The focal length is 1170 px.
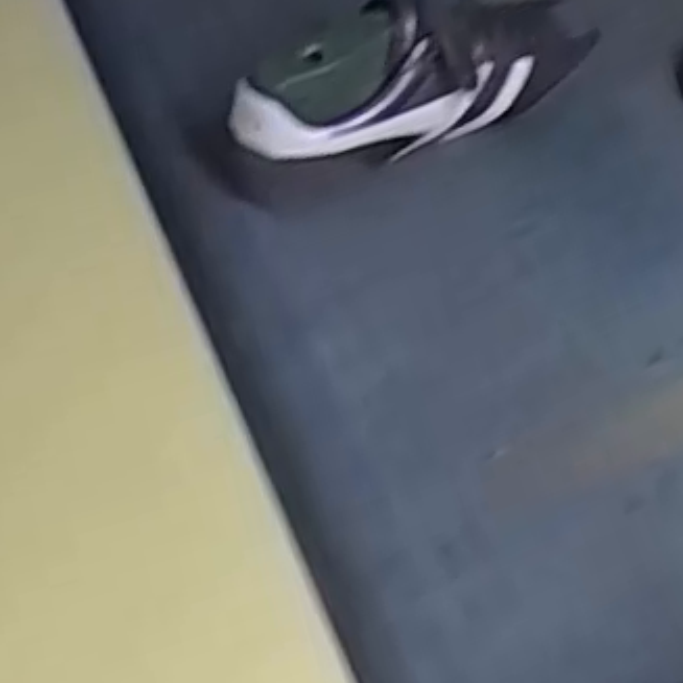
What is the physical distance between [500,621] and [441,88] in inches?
12.36

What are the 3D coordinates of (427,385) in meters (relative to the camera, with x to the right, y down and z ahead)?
(0.047, 0.023, 0.637)

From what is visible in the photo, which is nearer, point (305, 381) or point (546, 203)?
point (305, 381)

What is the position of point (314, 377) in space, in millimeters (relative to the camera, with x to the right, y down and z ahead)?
(-14, 19, 637)

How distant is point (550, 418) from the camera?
0.629m

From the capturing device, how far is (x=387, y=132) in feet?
2.300

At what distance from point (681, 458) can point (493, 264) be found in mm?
158

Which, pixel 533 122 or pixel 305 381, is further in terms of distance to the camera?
pixel 533 122

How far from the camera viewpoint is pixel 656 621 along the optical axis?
0.561m

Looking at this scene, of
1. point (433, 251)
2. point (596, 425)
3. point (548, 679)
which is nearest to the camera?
point (548, 679)

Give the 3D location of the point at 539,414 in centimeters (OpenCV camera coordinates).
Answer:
(10.7, 3.9, 63.1)

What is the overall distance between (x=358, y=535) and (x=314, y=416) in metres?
0.071

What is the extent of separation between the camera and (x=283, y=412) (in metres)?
0.626

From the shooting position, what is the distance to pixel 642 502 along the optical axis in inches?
23.64

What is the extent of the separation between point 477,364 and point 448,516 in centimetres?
9.6

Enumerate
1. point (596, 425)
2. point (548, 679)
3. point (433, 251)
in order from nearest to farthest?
point (548, 679) < point (596, 425) < point (433, 251)

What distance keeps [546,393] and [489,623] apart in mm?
137

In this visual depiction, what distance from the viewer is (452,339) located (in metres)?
0.656

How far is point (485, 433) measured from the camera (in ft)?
2.036

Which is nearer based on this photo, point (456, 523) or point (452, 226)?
point (456, 523)

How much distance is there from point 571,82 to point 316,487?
0.327 m

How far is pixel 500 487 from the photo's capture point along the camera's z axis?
23.68 inches

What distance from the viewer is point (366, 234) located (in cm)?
69.6
